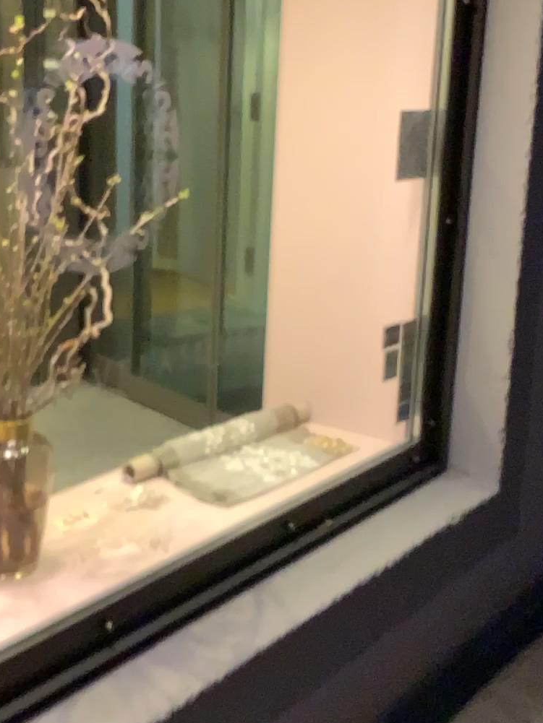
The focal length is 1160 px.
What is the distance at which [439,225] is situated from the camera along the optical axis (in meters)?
2.73

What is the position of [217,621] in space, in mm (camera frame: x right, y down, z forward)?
(-92, 442, 1999)

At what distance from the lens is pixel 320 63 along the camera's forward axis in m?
2.72

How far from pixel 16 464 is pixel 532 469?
1435 mm

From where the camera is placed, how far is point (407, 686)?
2.50 m

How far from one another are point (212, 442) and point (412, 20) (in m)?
1.07

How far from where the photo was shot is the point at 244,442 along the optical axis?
2.67 metres

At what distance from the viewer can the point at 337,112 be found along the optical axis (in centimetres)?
273

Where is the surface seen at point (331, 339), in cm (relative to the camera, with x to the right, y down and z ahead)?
(15, -5, 287)

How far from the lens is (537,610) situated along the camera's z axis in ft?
9.86

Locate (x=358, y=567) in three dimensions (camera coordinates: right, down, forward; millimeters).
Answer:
(167, 395, 2266)

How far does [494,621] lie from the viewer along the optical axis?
288 centimetres

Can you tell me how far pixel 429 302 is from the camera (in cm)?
277

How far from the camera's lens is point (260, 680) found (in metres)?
1.99
